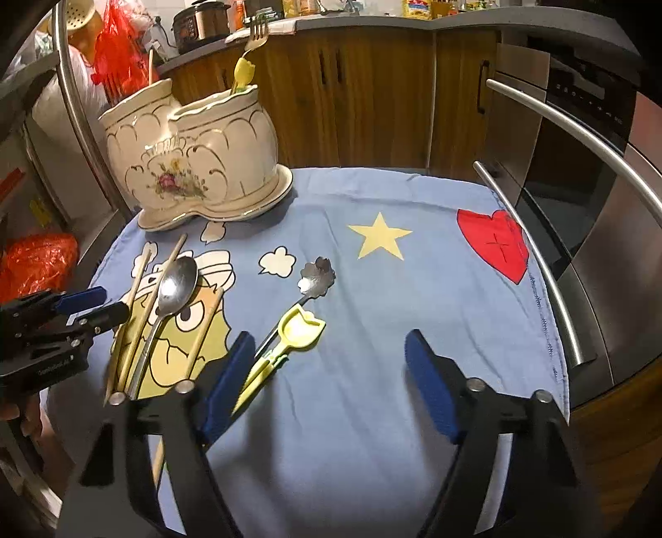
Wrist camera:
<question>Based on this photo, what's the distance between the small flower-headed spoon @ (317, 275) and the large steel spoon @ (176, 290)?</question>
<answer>~0.110 m</answer>
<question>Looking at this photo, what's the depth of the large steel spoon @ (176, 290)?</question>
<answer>~0.171 m</answer>
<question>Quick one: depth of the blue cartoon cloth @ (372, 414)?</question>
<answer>~0.116 m</answer>
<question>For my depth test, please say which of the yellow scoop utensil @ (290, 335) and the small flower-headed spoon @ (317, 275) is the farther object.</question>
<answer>the small flower-headed spoon</answer>
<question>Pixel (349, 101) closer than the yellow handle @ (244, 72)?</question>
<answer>no</answer>
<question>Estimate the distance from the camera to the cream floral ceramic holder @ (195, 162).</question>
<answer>~0.164 m</answer>
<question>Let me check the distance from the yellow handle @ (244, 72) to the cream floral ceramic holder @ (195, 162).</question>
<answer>~0.097 m</answer>
